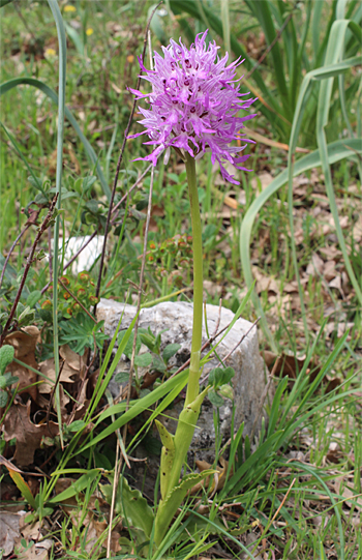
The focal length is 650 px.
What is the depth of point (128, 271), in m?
0.477
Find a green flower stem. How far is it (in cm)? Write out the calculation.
Location: (191, 399)
Opposite edges: (157, 544), (191, 159)
Size in the image = √((191 - 157)² + (544 - 159)²) = 386 px
Physical size ≈ 18.9 cm
Depth = focal length · physical size / size in the image = 650 · 18.9 / 386 = 31.8 cm
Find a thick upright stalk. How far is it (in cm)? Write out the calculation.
Location: (195, 284)
Opposite edges: (187, 153), (193, 400)
Size in the image = √((193 - 187)² + (400 - 153)²) = 247 px
Physical size ≈ 11.4 cm
Depth = focal length · physical size / size in the image = 650 · 11.4 / 247 = 30.0 cm
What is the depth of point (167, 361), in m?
0.369
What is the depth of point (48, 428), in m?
0.361
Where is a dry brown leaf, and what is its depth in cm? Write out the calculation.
Location: (25, 356)
Opposite edges: (24, 328), (33, 400)
Size in the image = √((33 - 24)² + (400 - 328)²) = 73 px
Physical size ≈ 4.1 cm
Depth = focal length · physical size / size in the image = 650 · 4.1 / 73 = 36.5 cm
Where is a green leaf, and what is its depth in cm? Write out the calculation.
Location: (175, 502)
Opposite edges: (154, 537), (209, 469)
Size in the image = √((209 - 154)² + (537 - 469)²) = 87 px
Physical size ≈ 4.4 cm
Depth = focal length · physical size / size in the image = 650 · 4.4 / 87 = 32.9 cm
